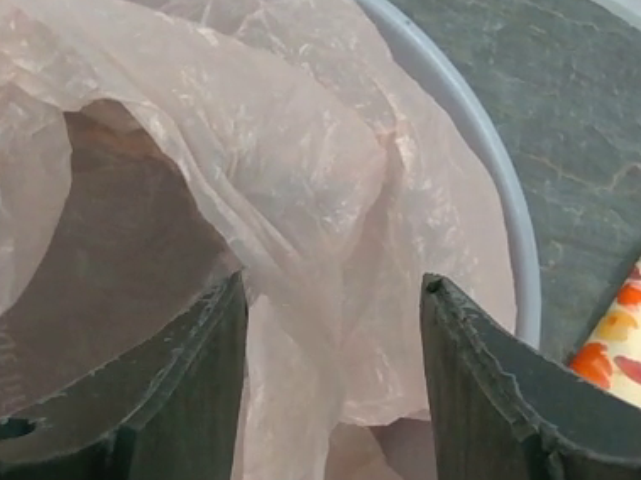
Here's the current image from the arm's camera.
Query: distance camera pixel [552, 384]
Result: 9.0 centimetres
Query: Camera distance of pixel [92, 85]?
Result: 19.0 centimetres
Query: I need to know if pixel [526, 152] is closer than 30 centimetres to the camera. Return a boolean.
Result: False
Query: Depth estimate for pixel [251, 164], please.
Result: 18.4 centimetres
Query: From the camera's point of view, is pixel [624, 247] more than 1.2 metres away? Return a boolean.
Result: False
